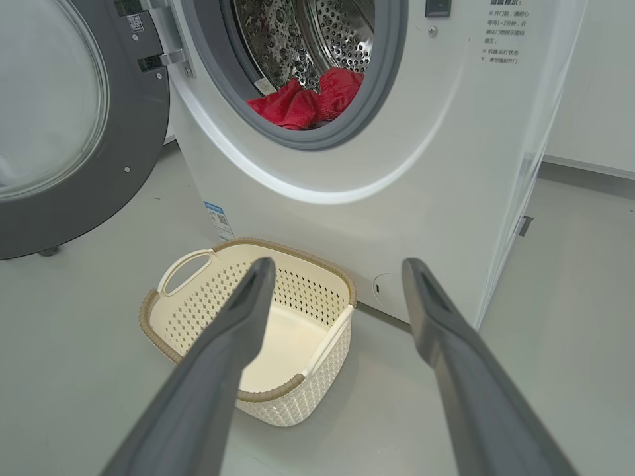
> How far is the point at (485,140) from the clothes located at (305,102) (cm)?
Approximately 30.3 cm.
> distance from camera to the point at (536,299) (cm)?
Somewhere near 56.0 cm.
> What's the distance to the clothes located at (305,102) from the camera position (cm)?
53.0 cm.
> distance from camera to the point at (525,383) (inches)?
Roughly 17.3 in.
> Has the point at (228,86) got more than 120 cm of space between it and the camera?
no
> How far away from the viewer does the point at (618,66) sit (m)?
The point at (618,66) sits about 0.629 m away.
